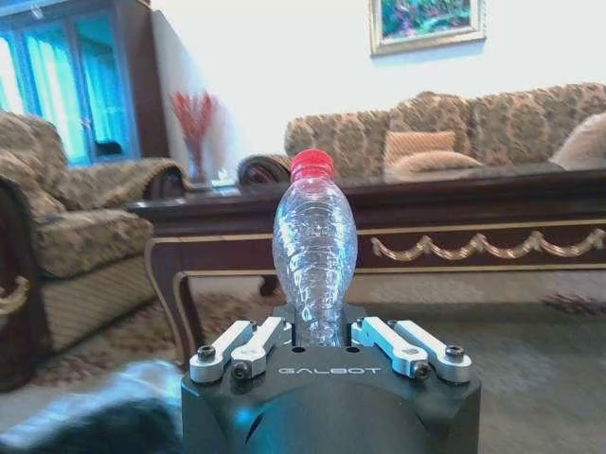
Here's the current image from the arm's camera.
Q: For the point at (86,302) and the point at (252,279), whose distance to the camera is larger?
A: The point at (252,279).
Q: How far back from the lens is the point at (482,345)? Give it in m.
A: Approx. 1.10 m.
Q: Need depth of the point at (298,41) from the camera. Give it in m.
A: Approx. 2.89 m.
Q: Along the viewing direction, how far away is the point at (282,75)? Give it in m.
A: Approx. 2.97 m.
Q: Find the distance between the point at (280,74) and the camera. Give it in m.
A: Approx. 2.97 m.
